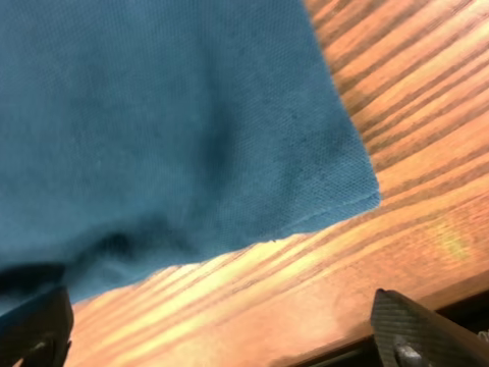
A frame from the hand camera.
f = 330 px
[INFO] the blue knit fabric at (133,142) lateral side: left
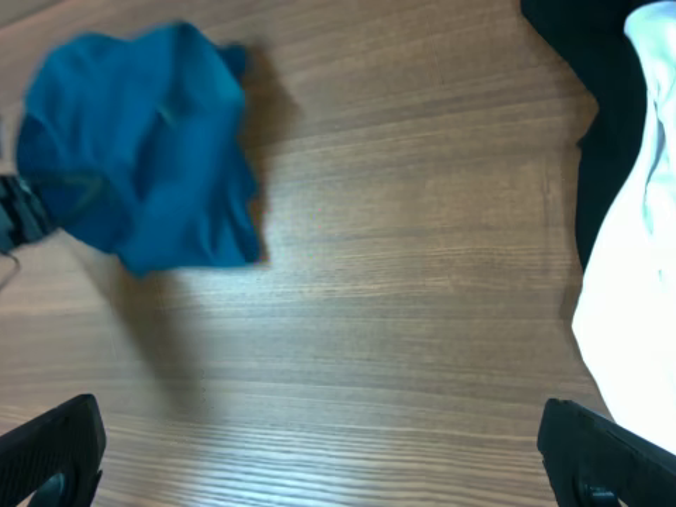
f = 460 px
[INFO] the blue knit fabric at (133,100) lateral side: left
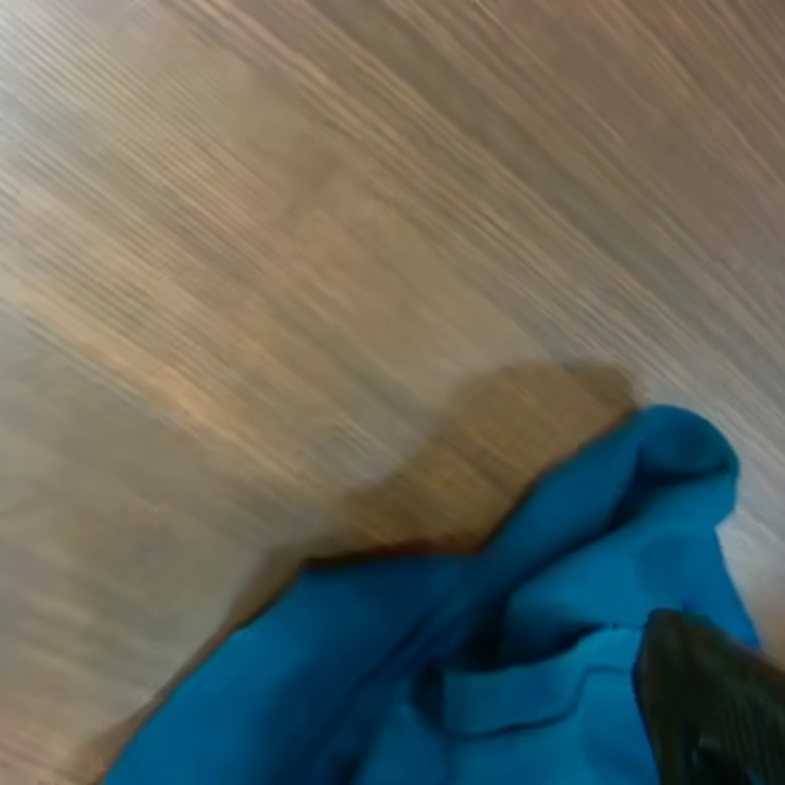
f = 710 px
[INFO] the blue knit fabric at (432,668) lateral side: right
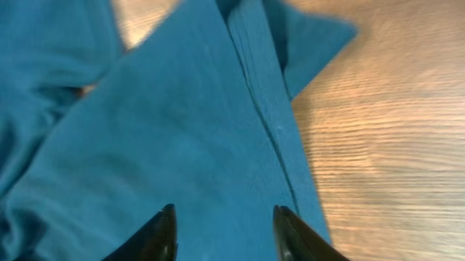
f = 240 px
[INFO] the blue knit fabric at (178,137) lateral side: left
